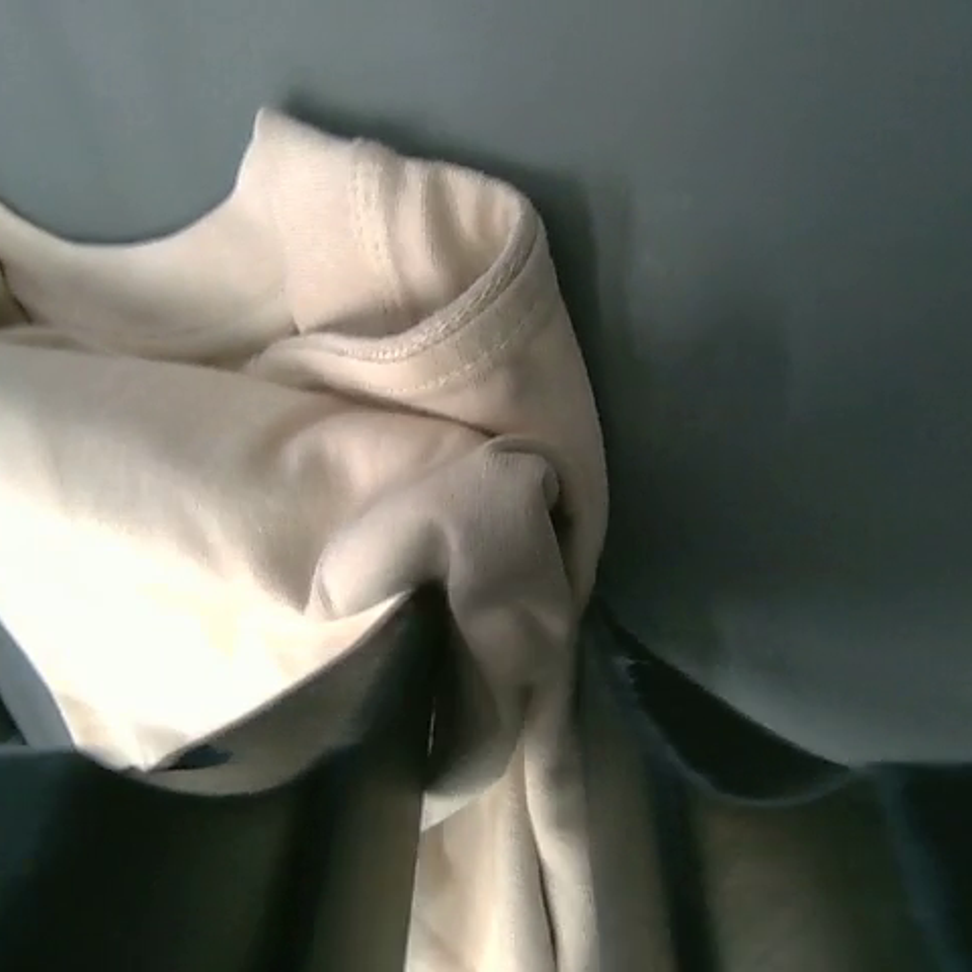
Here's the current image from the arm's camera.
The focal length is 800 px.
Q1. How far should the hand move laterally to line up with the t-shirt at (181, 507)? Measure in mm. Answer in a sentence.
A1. The off-center distance of the t-shirt at (181, 507) from the gripper centerline is 67 millimeters left.

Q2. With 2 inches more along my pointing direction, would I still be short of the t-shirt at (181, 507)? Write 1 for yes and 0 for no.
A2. 0

